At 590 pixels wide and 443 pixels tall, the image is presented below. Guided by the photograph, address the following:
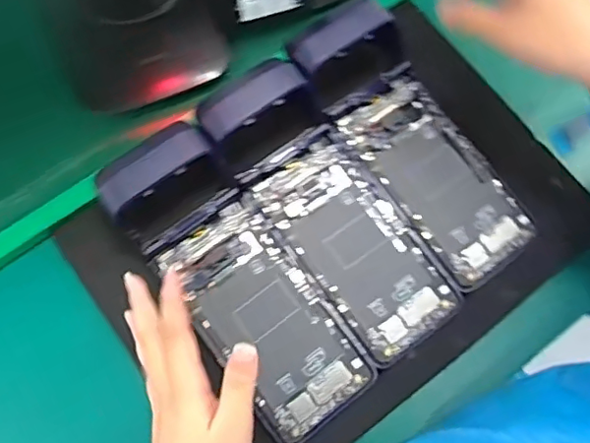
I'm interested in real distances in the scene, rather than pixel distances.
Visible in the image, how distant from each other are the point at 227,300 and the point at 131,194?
0.313ft

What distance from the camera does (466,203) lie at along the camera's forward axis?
0.416m

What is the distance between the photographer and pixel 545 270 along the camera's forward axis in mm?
426

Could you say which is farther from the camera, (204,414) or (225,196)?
(225,196)

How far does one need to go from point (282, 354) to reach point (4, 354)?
342 mm

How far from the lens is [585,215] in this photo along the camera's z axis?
0.428m

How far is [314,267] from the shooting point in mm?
400

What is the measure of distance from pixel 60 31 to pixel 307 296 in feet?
0.900

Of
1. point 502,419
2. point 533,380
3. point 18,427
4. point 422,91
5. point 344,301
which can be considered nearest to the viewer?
point 502,419

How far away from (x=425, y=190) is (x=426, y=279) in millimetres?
66

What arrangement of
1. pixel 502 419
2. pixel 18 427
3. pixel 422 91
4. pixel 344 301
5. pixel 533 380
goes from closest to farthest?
pixel 502 419, pixel 533 380, pixel 344 301, pixel 422 91, pixel 18 427

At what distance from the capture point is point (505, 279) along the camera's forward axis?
1.400 ft

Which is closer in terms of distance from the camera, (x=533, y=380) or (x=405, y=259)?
(x=533, y=380)

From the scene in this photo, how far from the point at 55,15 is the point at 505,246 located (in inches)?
14.81

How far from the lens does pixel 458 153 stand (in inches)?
16.74

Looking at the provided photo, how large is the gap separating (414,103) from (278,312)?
0.617 ft

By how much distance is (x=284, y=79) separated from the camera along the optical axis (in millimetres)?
396

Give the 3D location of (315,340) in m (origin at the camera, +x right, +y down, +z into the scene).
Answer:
(0.014, 0.081, 0.387)

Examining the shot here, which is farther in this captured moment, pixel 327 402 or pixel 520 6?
pixel 327 402

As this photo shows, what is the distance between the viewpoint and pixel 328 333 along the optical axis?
0.389 metres

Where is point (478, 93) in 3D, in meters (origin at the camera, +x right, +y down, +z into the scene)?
(0.150, -0.105, 0.461)

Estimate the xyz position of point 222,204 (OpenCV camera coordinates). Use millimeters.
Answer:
(-50, -12, 400)

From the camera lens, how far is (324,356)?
384 millimetres
